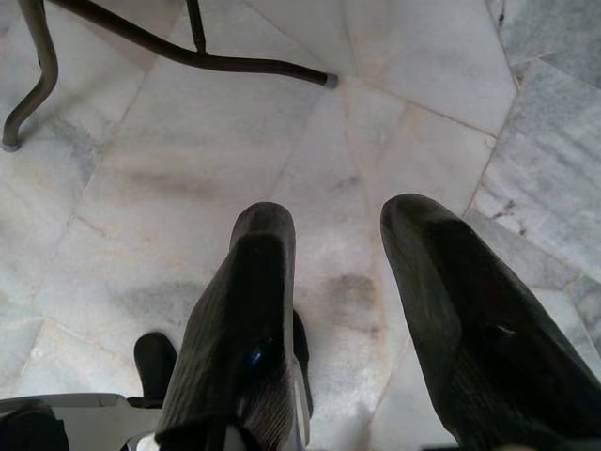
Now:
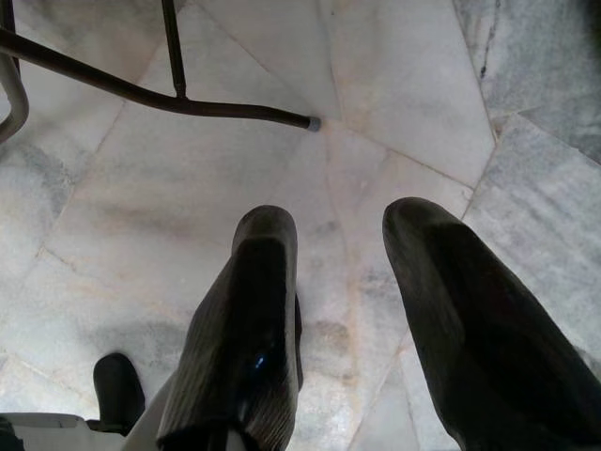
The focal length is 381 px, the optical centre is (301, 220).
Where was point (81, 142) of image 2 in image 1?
[106, 113]
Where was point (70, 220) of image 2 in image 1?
[99, 187]
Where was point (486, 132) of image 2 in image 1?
[507, 79]
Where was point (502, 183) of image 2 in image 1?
[527, 130]
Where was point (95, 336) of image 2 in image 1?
[125, 298]
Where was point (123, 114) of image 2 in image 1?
[146, 84]
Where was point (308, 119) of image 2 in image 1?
[325, 76]
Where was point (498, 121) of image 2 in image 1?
[519, 68]
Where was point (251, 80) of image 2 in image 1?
[267, 43]
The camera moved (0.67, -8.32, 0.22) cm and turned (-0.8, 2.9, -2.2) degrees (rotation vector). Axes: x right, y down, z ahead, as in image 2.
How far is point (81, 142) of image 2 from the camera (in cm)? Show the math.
In image 1: (106, 113)
Lens distortion: small
Without the rotation = (106, 113) rotated by (0.8, -2.9, 2.2) degrees = (85, 96)
Parallax in y = 96 - 142 = -46 px
Pixels from centre = 96 - 220 = -124 px
Depth = (focal length × move down - pixels from centre × move ahead) / parallax = (381 × (-8.32) - (-124) × 0.22) / (-46) = (-3169.92 - (-27.28)) / (-46) = -3142.64 / (-46) = 68.3 cm
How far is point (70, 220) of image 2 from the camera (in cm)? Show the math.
In image 1: (99, 187)
Lens distortion: small
Without the rotation = (99, 187) rotated by (0.8, -2.9, 2.2) degrees = (75, 172)
Parallax in y = 172 - 220 = -48 px
Pixels from centre = 172 - 220 = -48 px
Depth = (focal length × move down - pixels from centre × move ahead) / parallax = (381 × (-8.32) - (-48) × 0.22) / (-48) = (-3169.92 - (-10.56)) / (-48) = -3159.36 / (-48) = 65.8 cm
